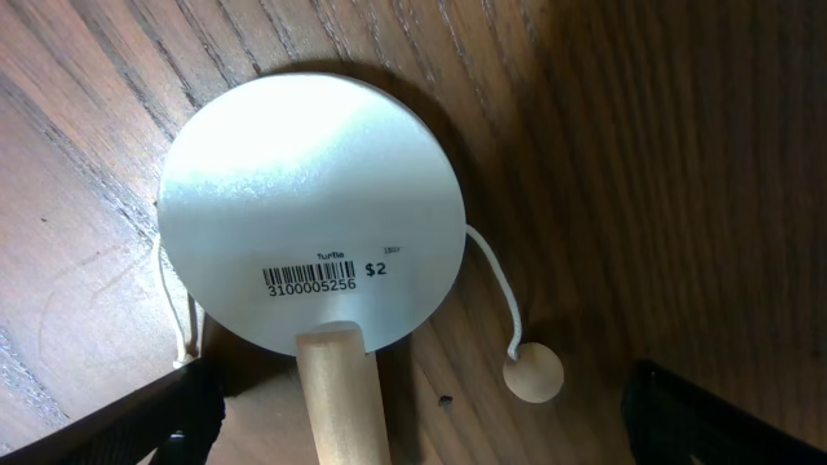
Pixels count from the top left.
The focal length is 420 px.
The TCP must translate sideways to align with the wooden handle at pixel 337,370, by 1.4 cm to the left.
From where the picture was taken, the wooden handle at pixel 337,370 is about 7.8 cm away.
